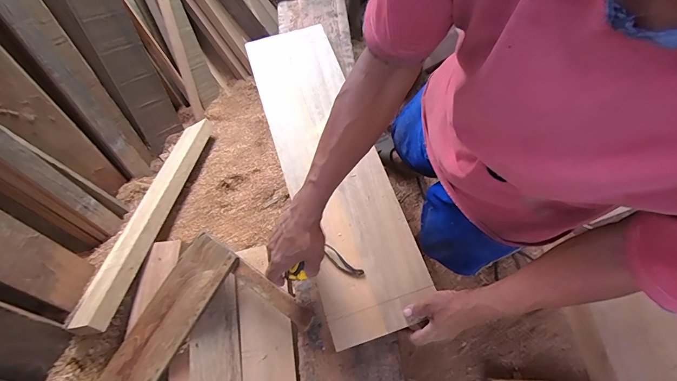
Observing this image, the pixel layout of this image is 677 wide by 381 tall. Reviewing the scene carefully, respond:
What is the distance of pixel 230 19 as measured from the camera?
1255 mm

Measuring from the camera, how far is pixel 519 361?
1.135 meters

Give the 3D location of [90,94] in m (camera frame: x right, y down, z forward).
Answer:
(-0.661, -0.255, 0.930)

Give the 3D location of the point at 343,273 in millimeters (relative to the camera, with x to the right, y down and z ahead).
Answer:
(9, 150, 635)

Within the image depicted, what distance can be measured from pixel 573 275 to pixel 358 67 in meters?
0.370

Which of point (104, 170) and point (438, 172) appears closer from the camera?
point (438, 172)

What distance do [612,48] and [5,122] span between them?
99.8 cm

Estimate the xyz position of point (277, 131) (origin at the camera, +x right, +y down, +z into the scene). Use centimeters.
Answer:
(-13.1, -12.7, 75.5)

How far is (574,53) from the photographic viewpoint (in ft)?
0.763

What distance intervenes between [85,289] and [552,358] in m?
1.350

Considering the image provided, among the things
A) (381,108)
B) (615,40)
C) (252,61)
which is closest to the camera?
(615,40)

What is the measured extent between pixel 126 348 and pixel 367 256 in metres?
0.516

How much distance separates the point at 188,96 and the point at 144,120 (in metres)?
0.172

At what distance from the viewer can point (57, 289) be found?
0.753 metres

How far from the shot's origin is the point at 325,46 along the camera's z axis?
84.7cm

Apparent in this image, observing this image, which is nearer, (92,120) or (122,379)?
(122,379)

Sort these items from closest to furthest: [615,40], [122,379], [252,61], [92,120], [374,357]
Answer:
[615,40], [374,357], [122,379], [252,61], [92,120]

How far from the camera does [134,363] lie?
686mm

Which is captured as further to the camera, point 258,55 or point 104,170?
point 104,170

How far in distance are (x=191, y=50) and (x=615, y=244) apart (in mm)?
1221

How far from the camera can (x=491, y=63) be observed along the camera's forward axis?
296 millimetres

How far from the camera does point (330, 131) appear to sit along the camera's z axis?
466mm

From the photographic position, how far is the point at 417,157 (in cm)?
79.5
